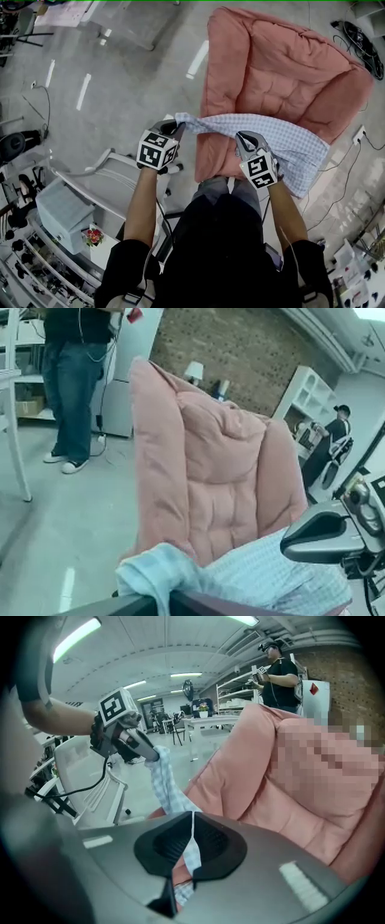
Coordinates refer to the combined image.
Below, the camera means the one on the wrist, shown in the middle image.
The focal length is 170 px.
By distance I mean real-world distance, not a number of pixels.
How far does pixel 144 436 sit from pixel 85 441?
1.29 meters

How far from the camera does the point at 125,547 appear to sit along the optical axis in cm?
80.0

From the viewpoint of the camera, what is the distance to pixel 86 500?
0.97 meters

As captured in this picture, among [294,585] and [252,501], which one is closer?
[294,585]

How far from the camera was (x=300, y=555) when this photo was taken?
0.17 m

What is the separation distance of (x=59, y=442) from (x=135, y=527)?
41.35 inches

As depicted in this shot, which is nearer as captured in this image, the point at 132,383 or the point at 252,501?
the point at 132,383

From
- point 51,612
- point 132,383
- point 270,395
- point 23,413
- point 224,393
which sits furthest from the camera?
point 270,395

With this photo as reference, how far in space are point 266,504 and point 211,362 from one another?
2.43 metres

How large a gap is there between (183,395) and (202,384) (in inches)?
94.66

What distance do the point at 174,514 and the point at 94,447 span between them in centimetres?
169.3

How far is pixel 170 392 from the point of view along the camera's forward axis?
33.2 cm

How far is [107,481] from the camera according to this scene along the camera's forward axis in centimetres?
122.9

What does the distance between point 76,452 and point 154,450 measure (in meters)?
1.32

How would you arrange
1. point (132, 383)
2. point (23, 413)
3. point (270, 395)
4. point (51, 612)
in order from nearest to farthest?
point (132, 383) < point (51, 612) < point (23, 413) < point (270, 395)

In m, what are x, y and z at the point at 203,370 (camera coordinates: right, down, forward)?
(0.191, -1.343, 2.455)

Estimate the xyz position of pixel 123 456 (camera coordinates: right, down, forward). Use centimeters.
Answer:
(-69.7, -7.3, 164.2)

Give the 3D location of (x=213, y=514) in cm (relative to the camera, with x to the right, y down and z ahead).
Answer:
(6.5, 14.8, 47.5)

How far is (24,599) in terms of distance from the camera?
0.32 m

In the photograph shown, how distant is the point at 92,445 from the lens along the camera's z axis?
1.62 metres

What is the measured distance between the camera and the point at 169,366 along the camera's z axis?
2.30 meters

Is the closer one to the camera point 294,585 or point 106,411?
point 294,585

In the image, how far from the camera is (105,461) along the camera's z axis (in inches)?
57.36
